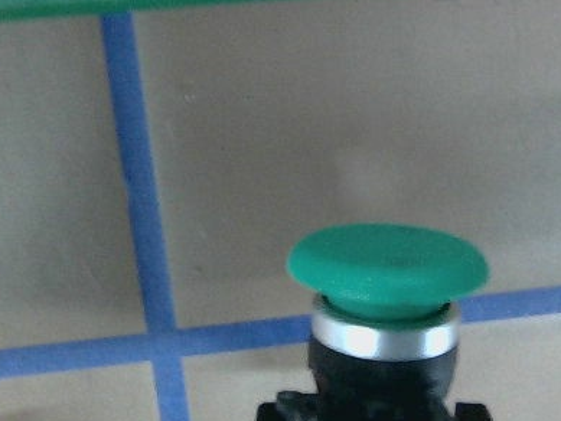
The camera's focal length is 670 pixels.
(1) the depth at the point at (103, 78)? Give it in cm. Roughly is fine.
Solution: 21 centimetres
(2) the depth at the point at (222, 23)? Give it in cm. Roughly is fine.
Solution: 21 centimetres
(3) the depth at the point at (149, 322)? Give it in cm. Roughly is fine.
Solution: 23 centimetres
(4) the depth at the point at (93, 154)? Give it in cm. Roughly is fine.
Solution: 22 centimetres
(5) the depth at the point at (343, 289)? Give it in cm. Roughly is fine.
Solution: 13 centimetres
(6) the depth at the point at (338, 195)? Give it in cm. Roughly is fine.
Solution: 22 centimetres
